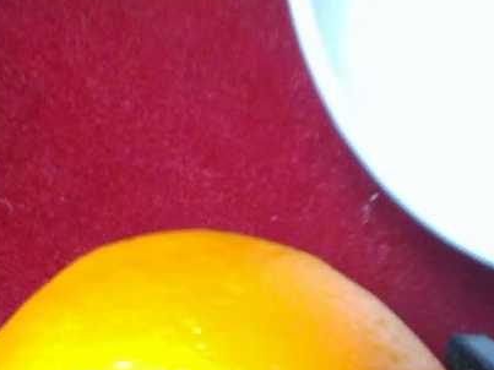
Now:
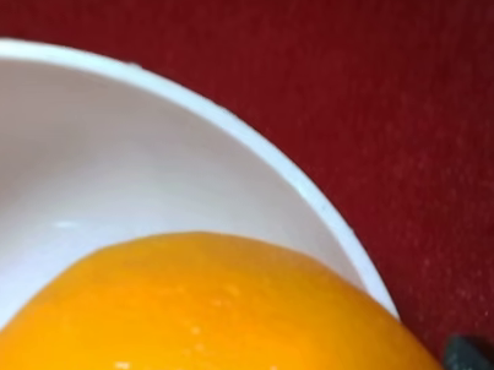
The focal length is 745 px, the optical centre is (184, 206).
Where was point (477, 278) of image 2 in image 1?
out of view
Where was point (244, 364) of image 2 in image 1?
moved
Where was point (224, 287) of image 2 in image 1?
moved
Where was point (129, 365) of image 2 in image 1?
moved
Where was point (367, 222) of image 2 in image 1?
out of view
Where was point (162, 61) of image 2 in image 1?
out of view
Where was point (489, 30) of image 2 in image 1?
out of view
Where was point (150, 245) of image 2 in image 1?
moved
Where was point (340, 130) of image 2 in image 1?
out of view
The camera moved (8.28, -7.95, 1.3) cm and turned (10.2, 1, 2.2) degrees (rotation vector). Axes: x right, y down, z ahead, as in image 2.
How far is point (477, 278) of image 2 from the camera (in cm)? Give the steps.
In image 1: out of view, so can't triangulate
Depth by eye ≈ 20.6 cm
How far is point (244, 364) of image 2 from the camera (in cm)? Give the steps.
In image 1: it moved, so can't triangulate
Depth by eye ≈ 7.8 cm
